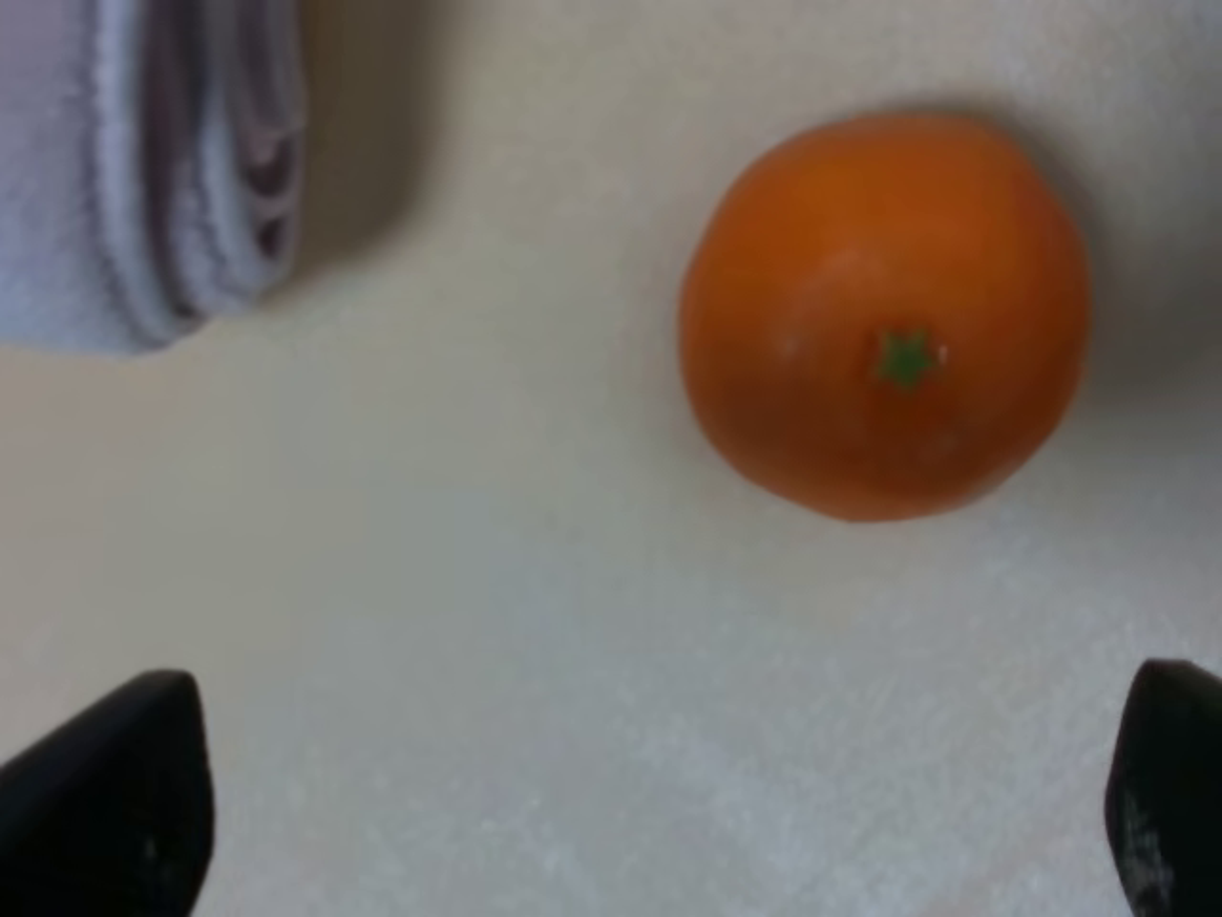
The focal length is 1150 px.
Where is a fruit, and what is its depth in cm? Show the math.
Location: (884, 316)
Edges: (680, 318), (1089, 318)
Apparent span = 1089 - 680 = 409 px
Actual span ≈ 7.2 cm
Distance from the camera = focal length × actual span / apparent span = 1150 × 7.2 / 409 = 20.2 cm
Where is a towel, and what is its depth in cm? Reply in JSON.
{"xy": [155, 113], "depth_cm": 17.1}
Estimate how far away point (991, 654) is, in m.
0.264
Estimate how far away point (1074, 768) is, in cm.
27.0
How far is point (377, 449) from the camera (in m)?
0.254
